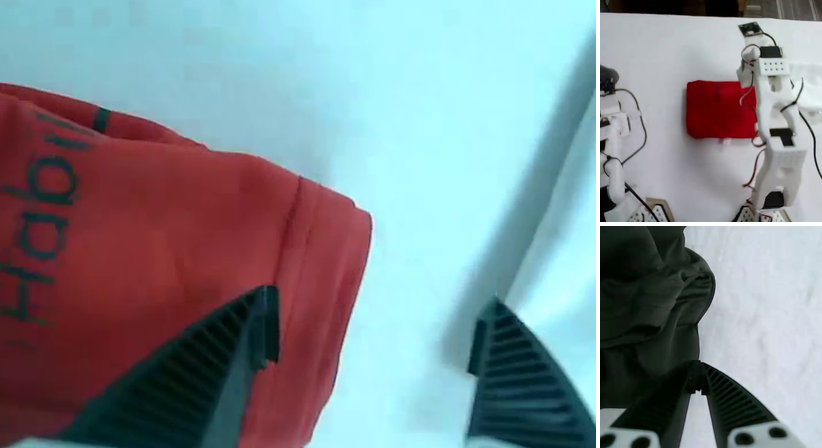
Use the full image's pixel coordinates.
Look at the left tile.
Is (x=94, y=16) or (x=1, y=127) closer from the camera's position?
(x=1, y=127)

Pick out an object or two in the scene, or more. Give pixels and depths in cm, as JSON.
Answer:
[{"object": "folded red shirt", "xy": [100, 253], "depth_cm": 12.8}]

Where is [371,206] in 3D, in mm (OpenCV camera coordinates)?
(26, -6, 179)

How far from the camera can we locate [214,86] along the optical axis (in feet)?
0.565

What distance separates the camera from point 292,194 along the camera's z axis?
13.7 centimetres

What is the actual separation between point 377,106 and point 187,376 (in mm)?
112

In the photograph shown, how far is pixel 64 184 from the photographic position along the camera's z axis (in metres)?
0.127

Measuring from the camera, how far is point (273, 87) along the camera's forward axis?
0.565 ft

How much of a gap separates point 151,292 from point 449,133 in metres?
0.109

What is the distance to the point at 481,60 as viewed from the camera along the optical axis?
0.171 metres

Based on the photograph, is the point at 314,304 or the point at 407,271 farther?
the point at 407,271

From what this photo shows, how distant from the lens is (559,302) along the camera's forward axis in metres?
0.164

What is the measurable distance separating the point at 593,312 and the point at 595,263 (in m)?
0.016

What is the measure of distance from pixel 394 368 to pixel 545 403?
0.103m

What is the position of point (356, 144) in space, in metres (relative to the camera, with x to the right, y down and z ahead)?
(0.020, -0.027, 0.176)

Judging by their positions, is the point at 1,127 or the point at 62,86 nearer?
the point at 1,127

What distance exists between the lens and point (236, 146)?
0.176 m

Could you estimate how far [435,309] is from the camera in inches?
7.32
